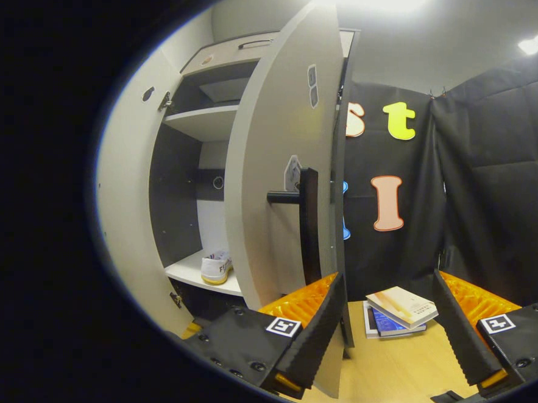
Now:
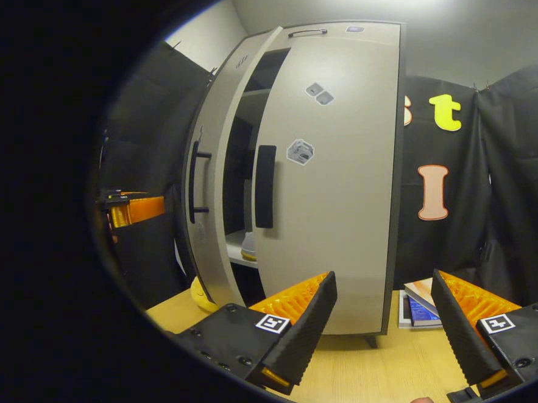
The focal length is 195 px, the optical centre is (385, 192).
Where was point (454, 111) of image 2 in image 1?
[408, 119]
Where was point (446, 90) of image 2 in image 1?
[401, 97]
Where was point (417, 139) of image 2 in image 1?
[369, 150]
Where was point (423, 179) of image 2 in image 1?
[376, 190]
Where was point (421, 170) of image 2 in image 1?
[374, 181]
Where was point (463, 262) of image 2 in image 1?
[423, 269]
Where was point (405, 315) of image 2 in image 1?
[371, 325]
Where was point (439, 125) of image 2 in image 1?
[393, 134]
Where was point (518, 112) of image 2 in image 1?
[474, 119]
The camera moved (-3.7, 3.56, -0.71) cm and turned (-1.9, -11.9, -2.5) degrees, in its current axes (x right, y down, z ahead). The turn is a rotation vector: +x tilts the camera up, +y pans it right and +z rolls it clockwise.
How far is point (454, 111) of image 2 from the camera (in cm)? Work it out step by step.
In image 1: (408, 119)
Lens distortion: too large to triangulate
Depth by eye ≈ 103.0 cm
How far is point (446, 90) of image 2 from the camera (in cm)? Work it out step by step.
In image 1: (401, 97)
Lens distortion: too large to triangulate
Depth by eye ≈ 102.7 cm
